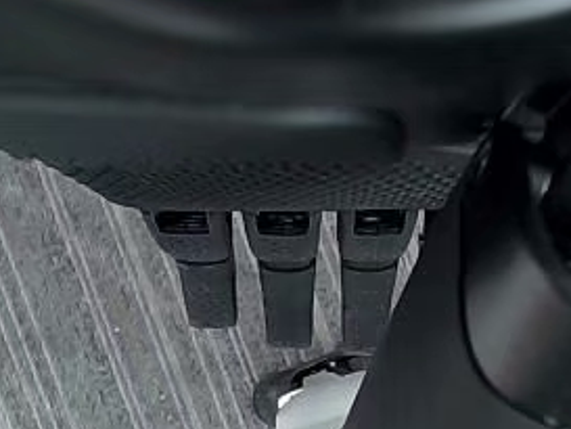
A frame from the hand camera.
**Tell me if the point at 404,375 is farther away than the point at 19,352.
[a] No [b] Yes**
a

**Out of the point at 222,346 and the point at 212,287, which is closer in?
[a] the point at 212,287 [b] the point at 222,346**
a

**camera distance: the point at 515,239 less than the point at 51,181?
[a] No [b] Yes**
b

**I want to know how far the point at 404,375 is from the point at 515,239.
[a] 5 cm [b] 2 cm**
b

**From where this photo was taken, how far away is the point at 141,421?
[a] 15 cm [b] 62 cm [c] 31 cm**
b

